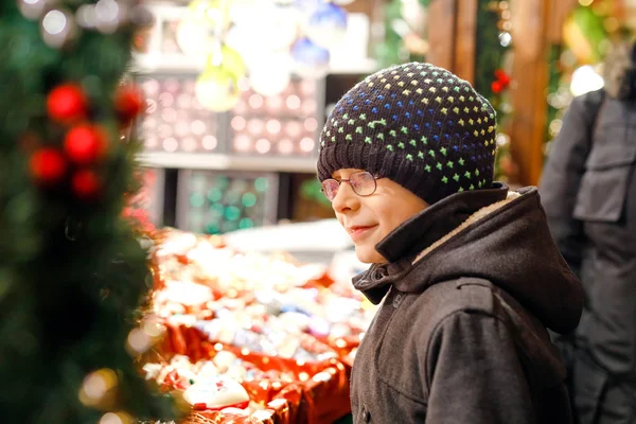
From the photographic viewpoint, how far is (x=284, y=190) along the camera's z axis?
569cm

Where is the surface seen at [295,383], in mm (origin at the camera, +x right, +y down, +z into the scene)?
(-53, 399, 1569)

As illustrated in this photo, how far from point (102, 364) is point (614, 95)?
192 cm

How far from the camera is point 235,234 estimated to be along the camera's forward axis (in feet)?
13.2

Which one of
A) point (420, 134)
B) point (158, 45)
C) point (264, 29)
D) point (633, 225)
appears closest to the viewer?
point (420, 134)

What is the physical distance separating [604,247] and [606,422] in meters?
0.57

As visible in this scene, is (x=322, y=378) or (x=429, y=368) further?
(x=322, y=378)

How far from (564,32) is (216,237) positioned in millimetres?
2769

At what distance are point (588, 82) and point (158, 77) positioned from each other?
10.9ft

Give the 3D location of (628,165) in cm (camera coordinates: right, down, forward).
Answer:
(94, -14, 204)

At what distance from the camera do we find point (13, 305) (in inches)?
24.0

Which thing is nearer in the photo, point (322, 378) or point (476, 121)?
point (476, 121)

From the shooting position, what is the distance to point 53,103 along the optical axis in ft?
2.00

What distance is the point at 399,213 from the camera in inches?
41.8

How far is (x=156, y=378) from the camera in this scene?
0.78m

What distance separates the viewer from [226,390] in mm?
1485

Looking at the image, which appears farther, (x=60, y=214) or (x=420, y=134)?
(x=420, y=134)

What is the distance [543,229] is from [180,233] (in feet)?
8.63

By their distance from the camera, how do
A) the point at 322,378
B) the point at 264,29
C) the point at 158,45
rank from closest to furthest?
the point at 322,378 → the point at 264,29 → the point at 158,45

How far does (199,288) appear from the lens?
2.39 meters

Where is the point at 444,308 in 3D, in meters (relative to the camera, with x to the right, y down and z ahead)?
(0.17, 0.13, 0.91)

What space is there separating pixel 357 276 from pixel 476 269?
0.36m

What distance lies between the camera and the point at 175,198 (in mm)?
5969
